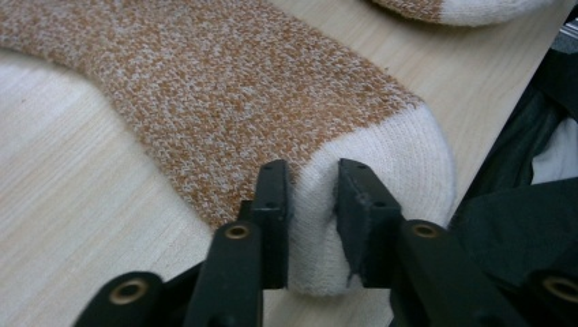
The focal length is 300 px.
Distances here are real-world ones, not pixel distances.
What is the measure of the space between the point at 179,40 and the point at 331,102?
0.264 ft

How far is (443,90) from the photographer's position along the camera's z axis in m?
0.138

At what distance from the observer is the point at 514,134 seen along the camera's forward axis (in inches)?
9.58

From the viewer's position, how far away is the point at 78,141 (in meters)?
0.131

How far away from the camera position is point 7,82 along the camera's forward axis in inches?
5.61

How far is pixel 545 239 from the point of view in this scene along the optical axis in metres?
0.190

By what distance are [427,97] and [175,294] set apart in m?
0.130

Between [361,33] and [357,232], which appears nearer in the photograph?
[357,232]

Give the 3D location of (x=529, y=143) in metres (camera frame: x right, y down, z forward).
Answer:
(0.192, -0.016, 0.234)

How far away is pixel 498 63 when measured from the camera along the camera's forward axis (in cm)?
14.4

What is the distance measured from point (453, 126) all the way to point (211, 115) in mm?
104

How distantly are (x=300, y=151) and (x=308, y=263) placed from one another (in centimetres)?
3.5

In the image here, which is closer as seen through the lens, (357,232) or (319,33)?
(357,232)

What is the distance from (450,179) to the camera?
94mm

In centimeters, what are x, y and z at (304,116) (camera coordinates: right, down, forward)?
(0.5, -1.6, 10.3)

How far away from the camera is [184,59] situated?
0.429 ft

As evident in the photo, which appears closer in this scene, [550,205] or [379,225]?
[379,225]
